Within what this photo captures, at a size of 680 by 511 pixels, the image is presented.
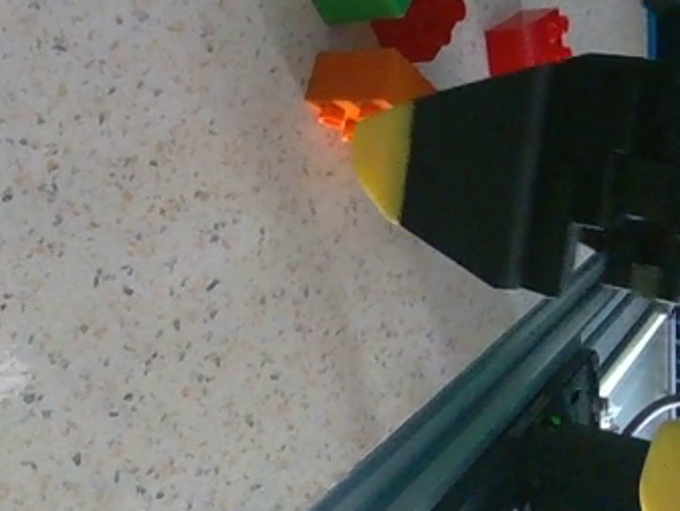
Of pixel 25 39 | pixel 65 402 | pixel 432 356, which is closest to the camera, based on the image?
pixel 25 39

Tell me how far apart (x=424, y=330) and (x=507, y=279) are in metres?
0.146

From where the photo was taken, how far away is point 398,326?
33.9 centimetres

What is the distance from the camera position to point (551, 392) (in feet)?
1.564

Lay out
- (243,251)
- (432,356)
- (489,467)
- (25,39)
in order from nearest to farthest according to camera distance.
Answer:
(25,39) < (243,251) < (432,356) < (489,467)

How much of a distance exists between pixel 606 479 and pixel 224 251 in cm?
26.4

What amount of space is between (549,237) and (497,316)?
8.45 inches

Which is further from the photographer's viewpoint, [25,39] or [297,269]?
[297,269]

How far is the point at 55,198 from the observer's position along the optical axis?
191 mm

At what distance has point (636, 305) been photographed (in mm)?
626

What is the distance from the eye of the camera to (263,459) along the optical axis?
27.3 cm

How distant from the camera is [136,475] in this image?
0.738ft

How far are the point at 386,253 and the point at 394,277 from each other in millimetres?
12

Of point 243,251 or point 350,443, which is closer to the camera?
point 243,251

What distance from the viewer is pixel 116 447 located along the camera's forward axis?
0.713 ft

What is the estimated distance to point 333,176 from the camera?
0.289 m

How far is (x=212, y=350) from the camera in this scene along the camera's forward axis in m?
0.246

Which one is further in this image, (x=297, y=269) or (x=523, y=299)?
(x=523, y=299)

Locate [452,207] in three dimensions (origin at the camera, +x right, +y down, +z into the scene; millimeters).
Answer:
(30, -13, 218)

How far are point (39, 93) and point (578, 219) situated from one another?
14.0 cm

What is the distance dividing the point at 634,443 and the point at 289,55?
0.289 meters

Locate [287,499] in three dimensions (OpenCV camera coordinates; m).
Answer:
(-0.019, 0.085, 0.286)

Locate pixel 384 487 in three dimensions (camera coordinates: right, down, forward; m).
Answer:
(0.017, 0.095, 0.342)
